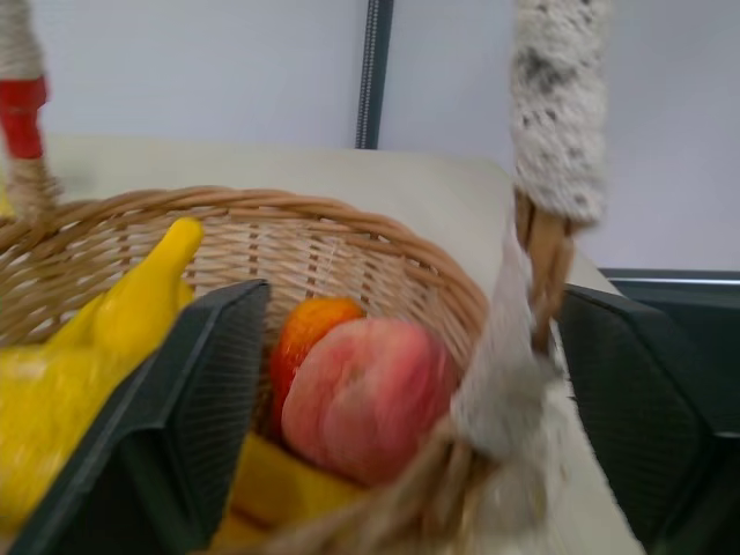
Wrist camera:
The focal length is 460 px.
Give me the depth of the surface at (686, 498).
Looks like 6.2 centimetres.
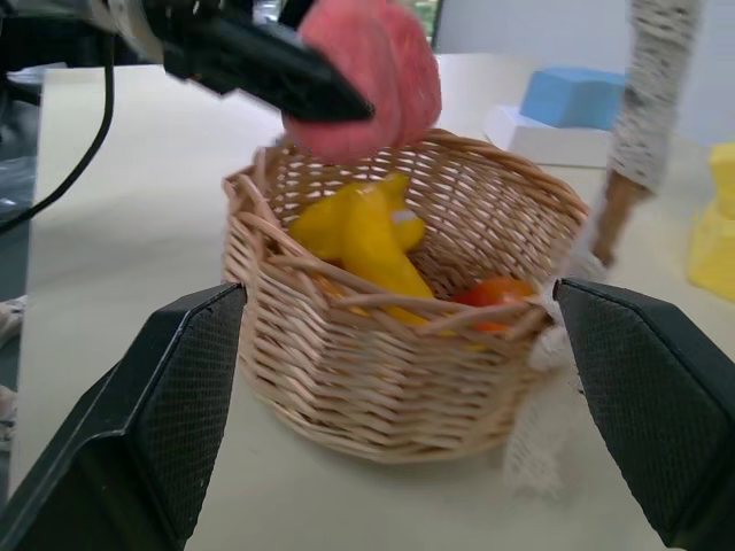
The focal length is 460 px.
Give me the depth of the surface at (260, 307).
Looks like 18.8 centimetres.
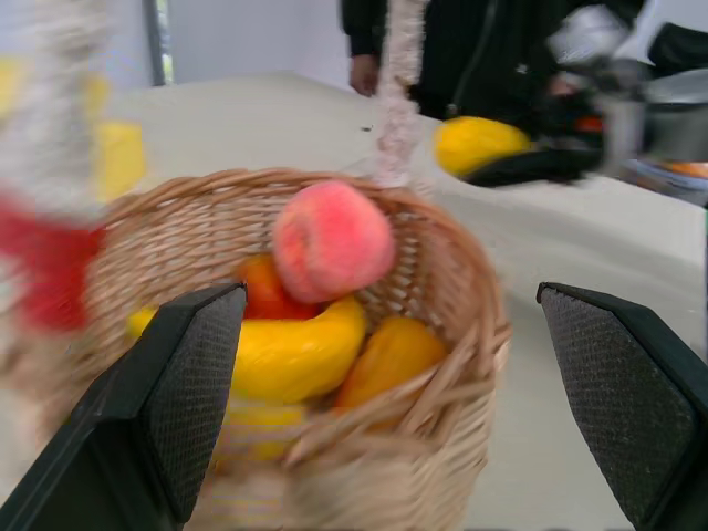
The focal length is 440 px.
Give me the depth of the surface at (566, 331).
Looks like 9.1 centimetres.
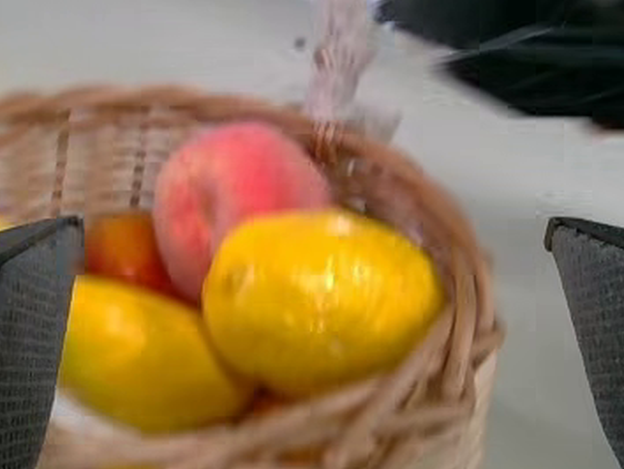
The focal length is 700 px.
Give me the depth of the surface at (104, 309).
Looks like 18.1 centimetres.
